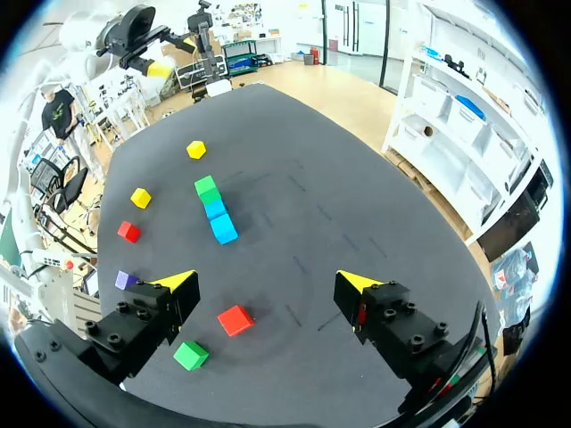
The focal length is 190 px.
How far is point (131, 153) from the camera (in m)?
0.478
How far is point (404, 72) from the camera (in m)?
0.811
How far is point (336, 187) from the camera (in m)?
0.328
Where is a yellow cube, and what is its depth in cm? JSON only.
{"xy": [141, 196], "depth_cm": 32.4}
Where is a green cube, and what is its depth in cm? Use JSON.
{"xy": [207, 189], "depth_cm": 27.1}
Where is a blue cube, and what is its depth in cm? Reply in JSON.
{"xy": [223, 227], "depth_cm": 26.5}
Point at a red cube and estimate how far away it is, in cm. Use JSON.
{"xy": [235, 320], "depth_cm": 19.0}
